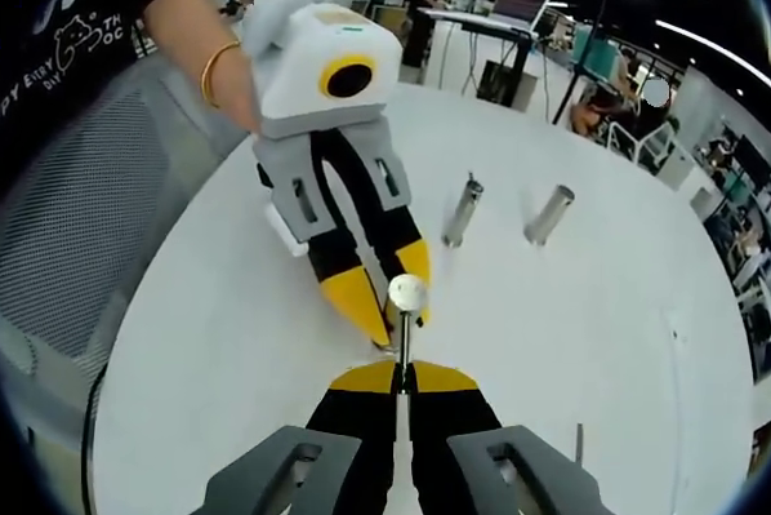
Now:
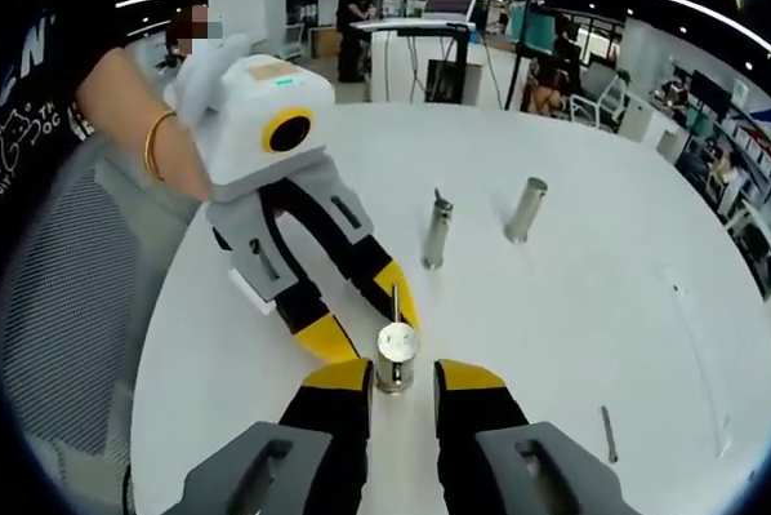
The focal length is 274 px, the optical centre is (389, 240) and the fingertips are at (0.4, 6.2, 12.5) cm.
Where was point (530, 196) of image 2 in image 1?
[556, 203]
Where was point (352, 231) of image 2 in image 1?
[388, 198]
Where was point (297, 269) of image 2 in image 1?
[336, 215]
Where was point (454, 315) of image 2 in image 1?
[462, 294]
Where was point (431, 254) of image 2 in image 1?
[452, 233]
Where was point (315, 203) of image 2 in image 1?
[359, 160]
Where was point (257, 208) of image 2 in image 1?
[305, 149]
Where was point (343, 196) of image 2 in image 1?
[388, 161]
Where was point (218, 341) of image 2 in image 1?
[235, 272]
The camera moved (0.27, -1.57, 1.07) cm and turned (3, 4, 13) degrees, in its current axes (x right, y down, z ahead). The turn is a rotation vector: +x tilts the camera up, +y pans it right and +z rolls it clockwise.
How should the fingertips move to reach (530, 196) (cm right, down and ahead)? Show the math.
Same point in image 1: (556, 203)
Lens distortion: too large to triangulate
Depth ≈ 21.2 cm
Right of the camera ≈ 12.1 cm
Down from the camera ≈ -3.8 cm
Offset = (right, down, depth) - fingertips = (12.1, -3.8, 21.2) - (0.4, 6.2, 12.5) = (11.7, -10.0, 8.7) cm
Between the fingers? no
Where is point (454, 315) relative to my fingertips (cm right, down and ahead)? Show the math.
Same point in image 1: (462, 294)
Lens distortion: too large to triangulate
Depth ≈ 19.5 cm
Right of the camera ≈ 4.8 cm
Down from the camera ≈ 5.6 cm
Offset = (right, down, depth) - fingertips = (4.8, 5.6, 19.5) - (0.4, 6.2, 12.5) = (4.4, -0.6, 7.0) cm
Between the fingers? no
